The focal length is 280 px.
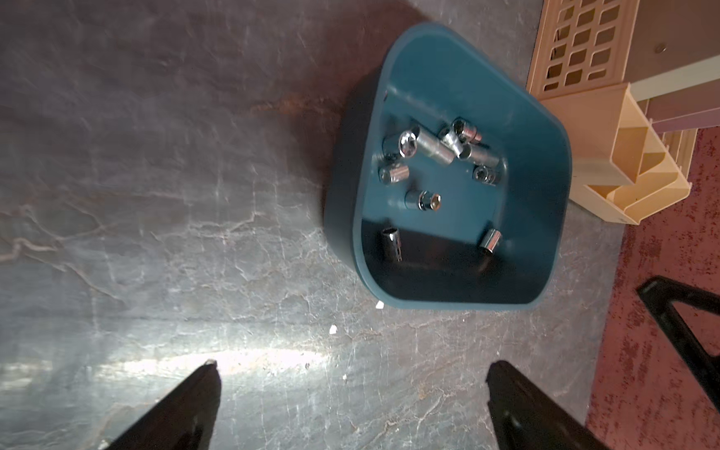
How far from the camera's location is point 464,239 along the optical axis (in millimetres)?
302

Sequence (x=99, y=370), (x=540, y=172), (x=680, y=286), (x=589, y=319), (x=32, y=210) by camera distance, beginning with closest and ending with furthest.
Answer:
(x=32, y=210)
(x=99, y=370)
(x=680, y=286)
(x=540, y=172)
(x=589, y=319)

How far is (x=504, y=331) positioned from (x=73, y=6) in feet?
1.543

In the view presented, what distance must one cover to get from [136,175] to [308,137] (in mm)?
103

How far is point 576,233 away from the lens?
1.525 ft

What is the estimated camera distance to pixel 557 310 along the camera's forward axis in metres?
0.457

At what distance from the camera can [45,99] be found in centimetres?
12.5

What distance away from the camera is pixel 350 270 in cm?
23.0

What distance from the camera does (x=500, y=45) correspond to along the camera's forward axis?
30.3 cm

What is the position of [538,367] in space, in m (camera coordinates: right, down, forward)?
(0.276, 0.206, 0.444)

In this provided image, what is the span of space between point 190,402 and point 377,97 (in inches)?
5.59

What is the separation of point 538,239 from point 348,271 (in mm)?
206

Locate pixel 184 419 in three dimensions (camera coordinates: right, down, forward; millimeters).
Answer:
(-48, 50, 77)

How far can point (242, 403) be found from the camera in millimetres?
192

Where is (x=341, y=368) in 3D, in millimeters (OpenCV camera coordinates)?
(-16, 112, 235)

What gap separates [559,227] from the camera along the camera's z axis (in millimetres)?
282

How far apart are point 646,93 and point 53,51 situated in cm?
44.1

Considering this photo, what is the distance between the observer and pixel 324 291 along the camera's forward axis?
0.716 feet

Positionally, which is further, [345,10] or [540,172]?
[540,172]

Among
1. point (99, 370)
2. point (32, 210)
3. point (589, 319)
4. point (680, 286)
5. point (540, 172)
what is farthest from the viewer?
point (589, 319)

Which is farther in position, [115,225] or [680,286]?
[680,286]

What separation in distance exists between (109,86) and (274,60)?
0.090m

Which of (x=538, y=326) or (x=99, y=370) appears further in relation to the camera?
(x=538, y=326)
